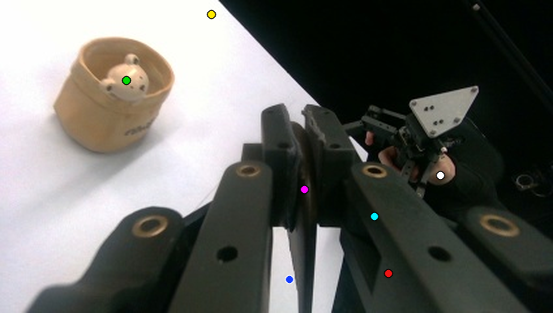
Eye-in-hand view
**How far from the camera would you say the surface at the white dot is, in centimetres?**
40.6

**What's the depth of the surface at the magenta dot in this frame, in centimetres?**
9.1

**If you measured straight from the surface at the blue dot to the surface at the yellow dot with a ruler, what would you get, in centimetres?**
47.0

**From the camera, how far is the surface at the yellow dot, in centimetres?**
52.3

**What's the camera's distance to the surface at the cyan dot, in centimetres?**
6.6

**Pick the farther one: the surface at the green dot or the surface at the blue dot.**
surface at the blue dot

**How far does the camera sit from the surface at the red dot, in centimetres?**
6.1

